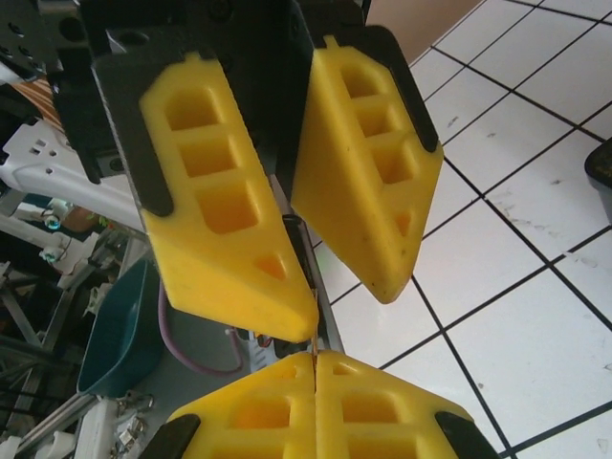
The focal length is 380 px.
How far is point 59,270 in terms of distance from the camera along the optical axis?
1223mm

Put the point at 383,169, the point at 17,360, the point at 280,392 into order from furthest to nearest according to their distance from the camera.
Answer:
the point at 17,360 > the point at 383,169 > the point at 280,392

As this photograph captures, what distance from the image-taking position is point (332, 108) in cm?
9.4

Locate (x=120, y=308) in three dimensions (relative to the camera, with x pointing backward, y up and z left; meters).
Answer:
(-0.781, -0.156, 0.384)

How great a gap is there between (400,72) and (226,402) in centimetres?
9.0

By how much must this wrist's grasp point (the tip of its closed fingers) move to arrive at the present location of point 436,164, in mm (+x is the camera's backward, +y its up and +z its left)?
(-2, 52, -31)

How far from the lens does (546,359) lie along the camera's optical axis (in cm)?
26.5

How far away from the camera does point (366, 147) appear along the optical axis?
0.297 feet

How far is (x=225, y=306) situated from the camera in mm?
82

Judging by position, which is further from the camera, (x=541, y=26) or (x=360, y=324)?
(x=541, y=26)

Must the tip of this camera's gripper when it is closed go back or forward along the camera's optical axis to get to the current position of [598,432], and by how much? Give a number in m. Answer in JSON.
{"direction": "forward", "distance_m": 0.135}

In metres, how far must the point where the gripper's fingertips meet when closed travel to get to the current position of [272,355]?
0.379

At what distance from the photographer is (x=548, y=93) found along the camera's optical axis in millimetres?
383

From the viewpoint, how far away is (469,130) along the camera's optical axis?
431mm

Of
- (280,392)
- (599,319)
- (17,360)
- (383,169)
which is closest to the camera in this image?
(280,392)

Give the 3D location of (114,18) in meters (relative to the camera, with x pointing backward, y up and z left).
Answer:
(-0.091, 0.052, 0.046)

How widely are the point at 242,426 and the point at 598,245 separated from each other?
0.314 m

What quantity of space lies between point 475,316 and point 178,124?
0.301 m

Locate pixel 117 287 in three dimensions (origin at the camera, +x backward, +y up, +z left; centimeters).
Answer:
(-77.3, -11.1, 38.8)

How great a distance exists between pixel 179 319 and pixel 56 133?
37.5cm

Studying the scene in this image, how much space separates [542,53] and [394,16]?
0.263m

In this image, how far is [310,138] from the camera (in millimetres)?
110

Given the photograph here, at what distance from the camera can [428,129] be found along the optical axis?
0.320 feet

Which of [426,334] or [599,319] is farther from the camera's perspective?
[426,334]

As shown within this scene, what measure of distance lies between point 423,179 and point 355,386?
51mm

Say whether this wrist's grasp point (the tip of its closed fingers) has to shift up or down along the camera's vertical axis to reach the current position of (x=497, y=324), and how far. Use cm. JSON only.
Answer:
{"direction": "down", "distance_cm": 3.8}
